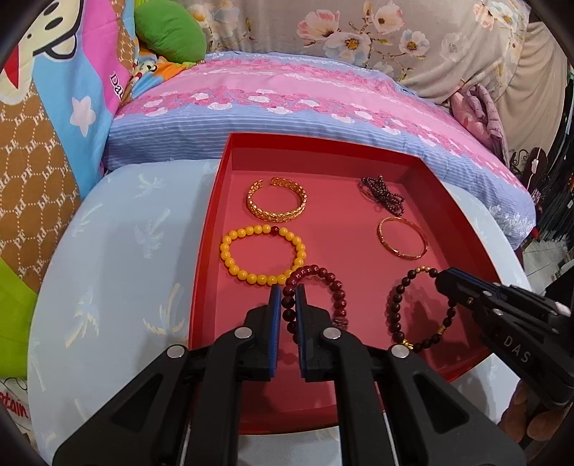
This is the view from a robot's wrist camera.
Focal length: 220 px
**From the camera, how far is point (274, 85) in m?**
0.401

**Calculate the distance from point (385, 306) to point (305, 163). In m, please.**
0.172

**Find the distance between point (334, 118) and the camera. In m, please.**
0.316

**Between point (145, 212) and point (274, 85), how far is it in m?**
0.385

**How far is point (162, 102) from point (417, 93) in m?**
1.149

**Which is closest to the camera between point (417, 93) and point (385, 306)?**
point (385, 306)

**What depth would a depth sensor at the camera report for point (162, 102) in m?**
0.292

